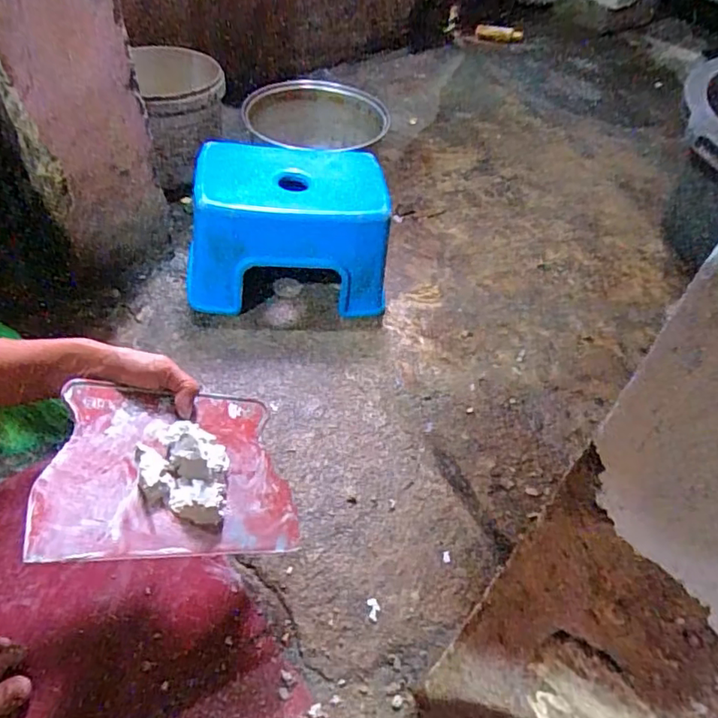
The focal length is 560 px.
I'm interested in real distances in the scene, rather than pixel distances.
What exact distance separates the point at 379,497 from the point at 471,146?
828 millimetres

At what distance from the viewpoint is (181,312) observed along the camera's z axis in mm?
770

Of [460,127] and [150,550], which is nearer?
[150,550]

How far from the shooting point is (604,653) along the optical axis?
0.674 ft

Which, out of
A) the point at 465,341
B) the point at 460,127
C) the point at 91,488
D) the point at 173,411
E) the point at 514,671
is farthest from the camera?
the point at 460,127

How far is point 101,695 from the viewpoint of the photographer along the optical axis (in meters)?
0.483

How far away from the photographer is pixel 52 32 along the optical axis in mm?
559

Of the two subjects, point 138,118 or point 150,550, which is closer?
point 150,550

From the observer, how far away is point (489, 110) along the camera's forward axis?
1202 mm

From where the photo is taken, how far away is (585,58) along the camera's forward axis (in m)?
1.403

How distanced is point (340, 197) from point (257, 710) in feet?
1.903

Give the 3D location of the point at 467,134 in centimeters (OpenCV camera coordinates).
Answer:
(22.4, -46.9, 118.9)

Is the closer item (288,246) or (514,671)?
(514,671)

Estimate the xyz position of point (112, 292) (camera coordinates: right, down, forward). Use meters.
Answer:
(-0.341, -0.092, 0.756)

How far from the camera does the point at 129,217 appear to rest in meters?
0.759

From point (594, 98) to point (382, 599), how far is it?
45.83 inches

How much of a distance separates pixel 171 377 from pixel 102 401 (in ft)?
0.191

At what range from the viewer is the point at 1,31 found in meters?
0.535

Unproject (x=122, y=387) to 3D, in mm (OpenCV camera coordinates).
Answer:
(-200, 24, 461)

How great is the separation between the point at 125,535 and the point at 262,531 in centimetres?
11.2

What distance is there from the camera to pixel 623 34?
149.6 cm

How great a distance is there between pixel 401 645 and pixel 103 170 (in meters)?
0.643

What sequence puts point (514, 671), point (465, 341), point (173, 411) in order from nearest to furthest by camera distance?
point (514, 671)
point (173, 411)
point (465, 341)
